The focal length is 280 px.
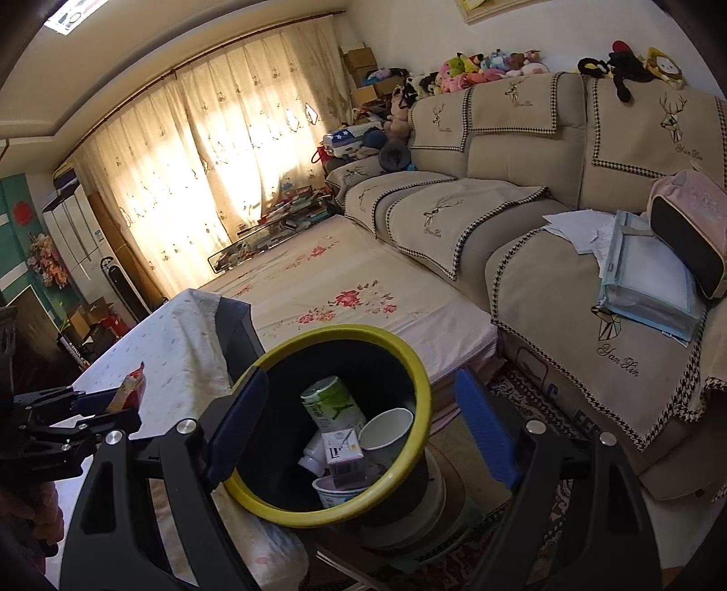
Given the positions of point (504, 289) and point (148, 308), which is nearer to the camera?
point (504, 289)

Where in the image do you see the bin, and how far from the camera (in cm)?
(418, 363), 24.9 cm

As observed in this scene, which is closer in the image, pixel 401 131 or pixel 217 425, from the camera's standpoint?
pixel 217 425

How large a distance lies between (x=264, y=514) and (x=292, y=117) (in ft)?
9.512

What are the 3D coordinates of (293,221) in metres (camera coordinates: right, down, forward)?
(-0.604, -0.685, 2.410)

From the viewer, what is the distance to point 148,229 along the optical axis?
2.170 metres

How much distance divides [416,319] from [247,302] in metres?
1.119

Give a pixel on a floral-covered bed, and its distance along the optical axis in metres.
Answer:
(341,291), 1.353 metres

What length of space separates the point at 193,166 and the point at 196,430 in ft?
9.514

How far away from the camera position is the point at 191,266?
98.55 inches

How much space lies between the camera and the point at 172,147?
6.385ft

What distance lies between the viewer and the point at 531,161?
936mm

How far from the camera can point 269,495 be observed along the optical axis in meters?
0.235

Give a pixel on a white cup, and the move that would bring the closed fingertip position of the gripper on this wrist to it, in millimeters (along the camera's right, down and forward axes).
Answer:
(386, 430), offset (31, 125, 185)

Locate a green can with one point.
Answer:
[334,404]

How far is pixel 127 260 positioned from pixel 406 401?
9.772 feet

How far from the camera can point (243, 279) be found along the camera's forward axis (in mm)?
2006

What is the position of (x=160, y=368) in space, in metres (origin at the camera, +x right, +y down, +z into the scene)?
(-0.284, 0.101, 0.312)

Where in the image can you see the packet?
(132,387)

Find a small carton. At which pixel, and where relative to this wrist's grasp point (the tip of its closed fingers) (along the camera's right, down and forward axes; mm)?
[343,449], offset (-20, 128, 141)

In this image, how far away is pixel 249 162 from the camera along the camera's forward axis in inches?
91.70

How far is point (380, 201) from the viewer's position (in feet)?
4.756
